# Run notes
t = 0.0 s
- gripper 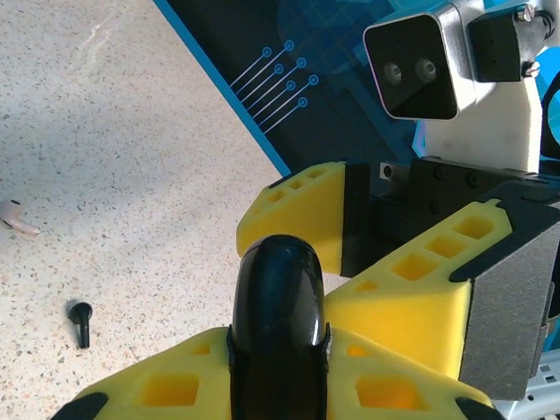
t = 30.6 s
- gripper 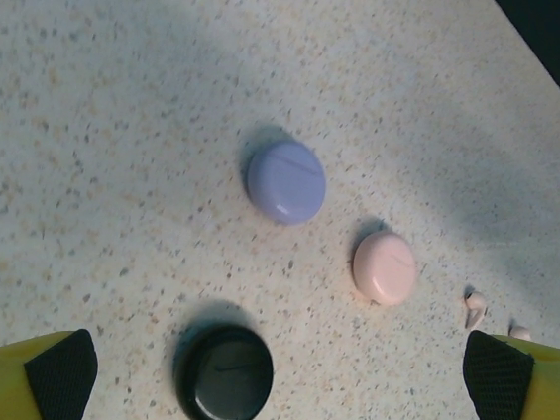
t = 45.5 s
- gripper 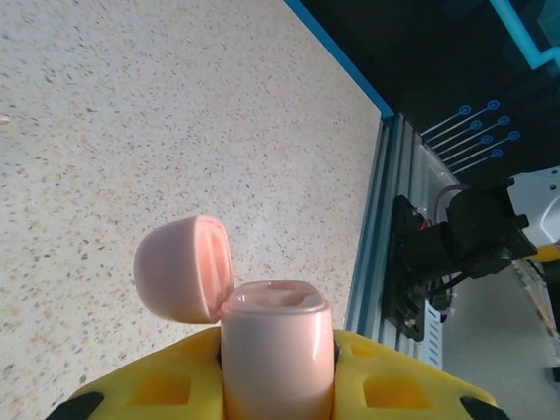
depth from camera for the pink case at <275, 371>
60 mm.
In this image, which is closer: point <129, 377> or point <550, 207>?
Point <129, 377>.
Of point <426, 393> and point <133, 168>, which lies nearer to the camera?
Point <426, 393>.
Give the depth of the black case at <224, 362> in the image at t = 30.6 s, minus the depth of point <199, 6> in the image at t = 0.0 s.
-531 mm.
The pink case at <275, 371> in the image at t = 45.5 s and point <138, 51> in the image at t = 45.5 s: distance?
339 mm.
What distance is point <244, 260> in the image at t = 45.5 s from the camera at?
320 mm.
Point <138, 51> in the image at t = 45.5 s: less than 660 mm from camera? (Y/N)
Y.
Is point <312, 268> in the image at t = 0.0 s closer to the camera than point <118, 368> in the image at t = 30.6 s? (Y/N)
Y.
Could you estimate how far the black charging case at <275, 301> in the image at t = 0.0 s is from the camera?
76 mm.
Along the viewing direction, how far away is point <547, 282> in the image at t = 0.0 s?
107 mm.
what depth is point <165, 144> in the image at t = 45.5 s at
313 mm.
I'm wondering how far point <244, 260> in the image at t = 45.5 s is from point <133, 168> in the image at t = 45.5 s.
113 mm.
